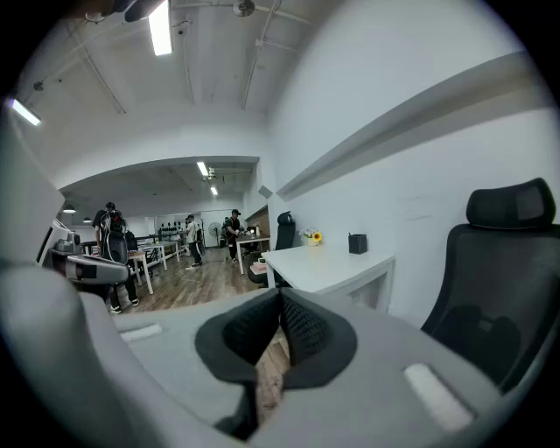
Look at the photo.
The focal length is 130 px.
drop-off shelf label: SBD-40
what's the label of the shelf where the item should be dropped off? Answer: SBD-40
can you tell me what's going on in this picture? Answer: it's a fisheye view from a gripper in a bright white office with desks, mesh chairs and a few people standing in the background.
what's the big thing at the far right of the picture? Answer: a black mesh office chair
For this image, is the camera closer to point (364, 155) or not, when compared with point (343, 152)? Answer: Yes.
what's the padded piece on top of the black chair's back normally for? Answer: it's a headrest for supporting your head and neck while you sit.
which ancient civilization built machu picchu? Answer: the inca built machu picchu in the 15th century.
